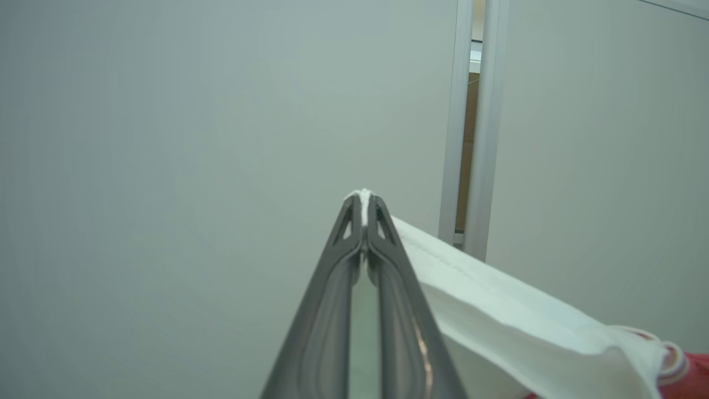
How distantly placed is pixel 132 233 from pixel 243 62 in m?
0.335

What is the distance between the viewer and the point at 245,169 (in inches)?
17.29

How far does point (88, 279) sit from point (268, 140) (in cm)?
38.2

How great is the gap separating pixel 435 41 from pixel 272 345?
0.572 m

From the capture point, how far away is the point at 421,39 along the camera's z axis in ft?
1.461

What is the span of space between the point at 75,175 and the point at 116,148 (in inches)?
3.35

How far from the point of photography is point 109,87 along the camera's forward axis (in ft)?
1.402

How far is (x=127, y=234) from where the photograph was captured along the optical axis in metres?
0.433

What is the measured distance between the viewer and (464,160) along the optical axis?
1.489ft

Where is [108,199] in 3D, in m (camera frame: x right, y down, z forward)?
(-0.403, 0.014, 0.431)

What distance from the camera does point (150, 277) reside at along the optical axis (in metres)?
0.436

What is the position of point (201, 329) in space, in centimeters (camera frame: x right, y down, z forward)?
(-25.2, 22.9, 43.9)

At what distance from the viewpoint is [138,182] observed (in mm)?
433

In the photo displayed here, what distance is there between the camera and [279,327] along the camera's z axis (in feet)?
1.453
